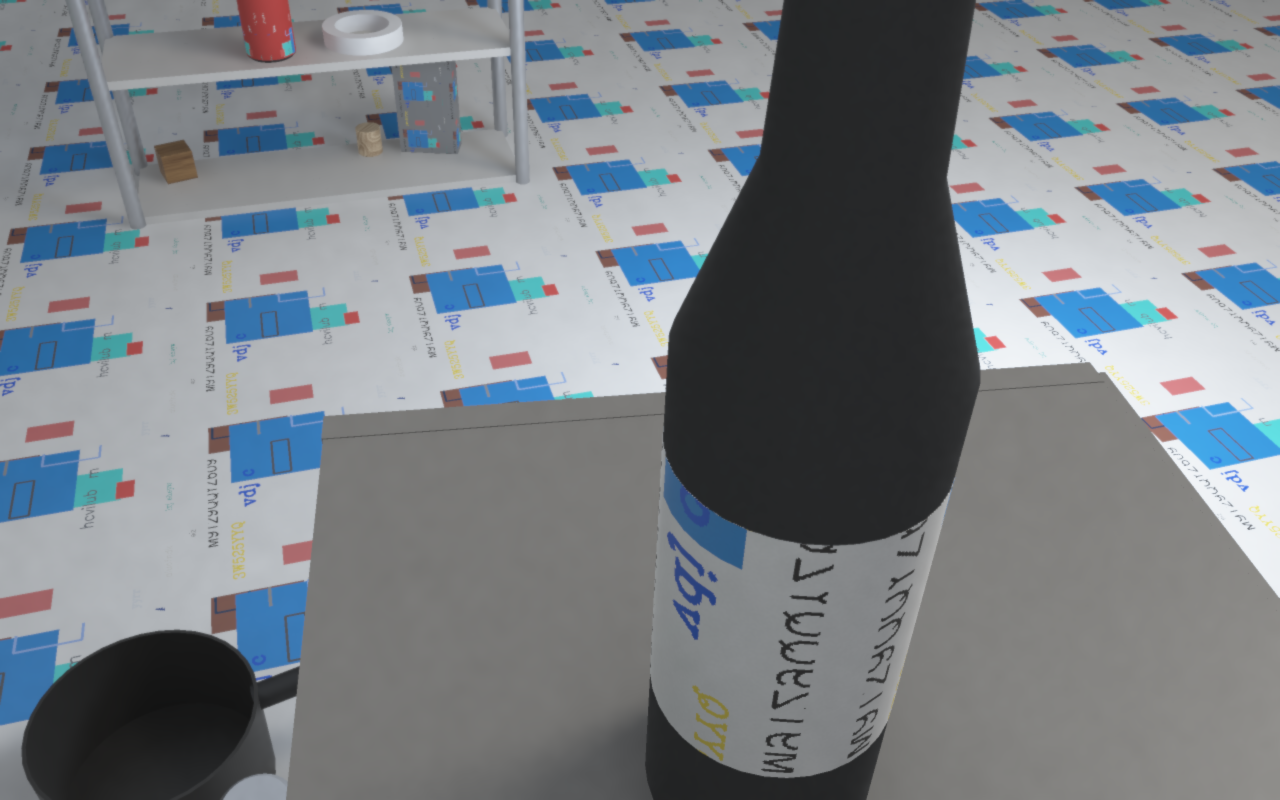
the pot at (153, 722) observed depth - 0.969m
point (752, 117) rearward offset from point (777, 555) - 1.744m
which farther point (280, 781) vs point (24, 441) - Point (24, 441)
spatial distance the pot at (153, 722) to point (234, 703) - 0.069m
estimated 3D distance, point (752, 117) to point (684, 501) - 1.817m
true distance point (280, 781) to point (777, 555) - 0.674m
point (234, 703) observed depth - 0.974m
